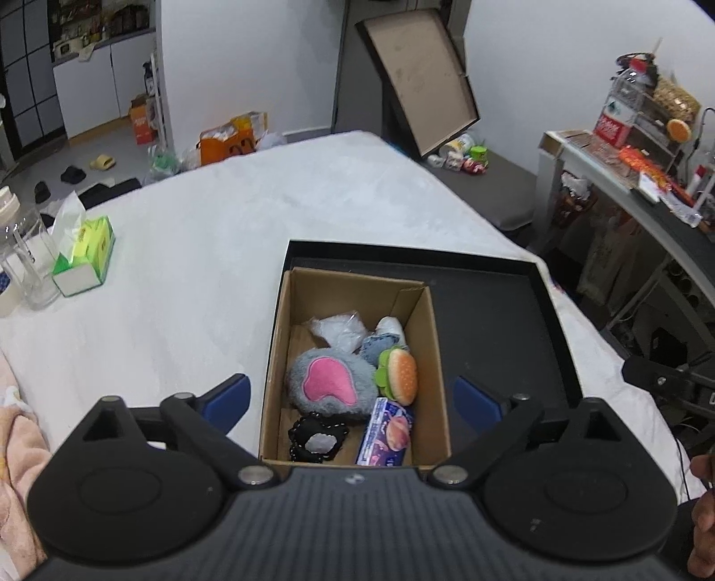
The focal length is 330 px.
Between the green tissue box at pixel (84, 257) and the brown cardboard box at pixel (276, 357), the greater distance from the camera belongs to the green tissue box.
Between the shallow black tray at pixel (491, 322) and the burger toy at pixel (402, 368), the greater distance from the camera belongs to the shallow black tray.
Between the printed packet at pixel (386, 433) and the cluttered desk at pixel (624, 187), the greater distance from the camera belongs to the cluttered desk.
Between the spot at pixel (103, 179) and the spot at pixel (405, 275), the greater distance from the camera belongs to the spot at pixel (103, 179).
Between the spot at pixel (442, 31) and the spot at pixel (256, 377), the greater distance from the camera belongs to the spot at pixel (442, 31).
